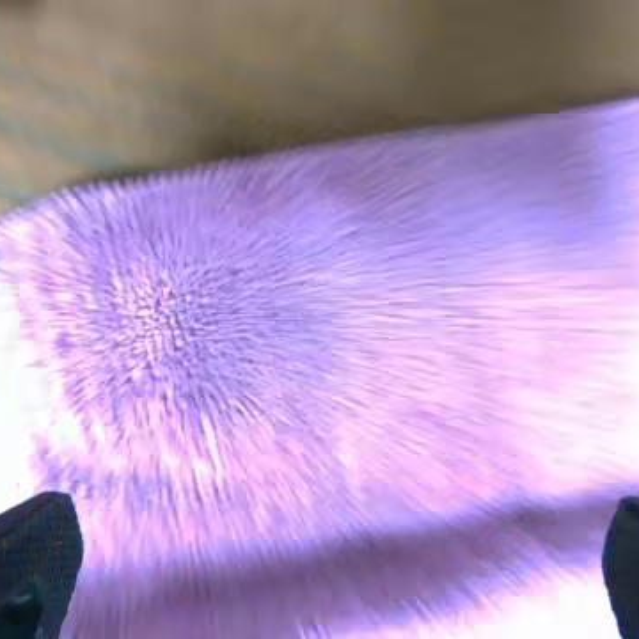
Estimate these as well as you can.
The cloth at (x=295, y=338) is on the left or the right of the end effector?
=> left
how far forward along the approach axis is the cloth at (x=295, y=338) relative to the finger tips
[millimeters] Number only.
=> 77
